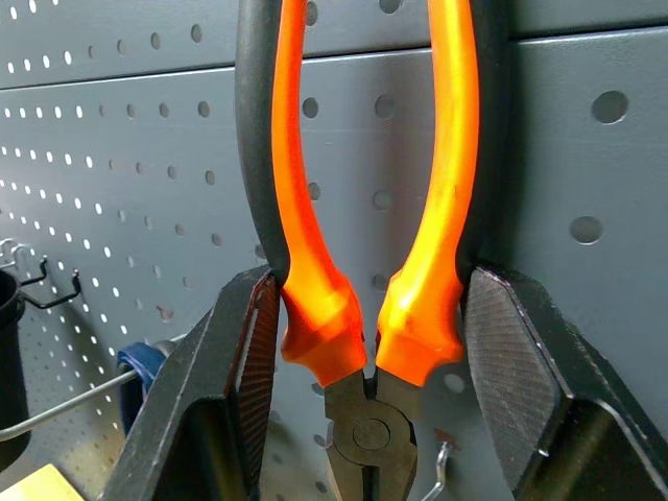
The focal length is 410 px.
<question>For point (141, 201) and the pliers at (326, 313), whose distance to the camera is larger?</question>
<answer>point (141, 201)</answer>
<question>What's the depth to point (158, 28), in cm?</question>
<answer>14.4</answer>
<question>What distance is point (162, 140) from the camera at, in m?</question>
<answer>0.161</answer>
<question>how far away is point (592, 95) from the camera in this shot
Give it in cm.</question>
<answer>8.1</answer>
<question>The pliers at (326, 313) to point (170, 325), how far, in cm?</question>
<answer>13.6</answer>
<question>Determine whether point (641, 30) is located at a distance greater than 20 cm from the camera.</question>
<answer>no</answer>
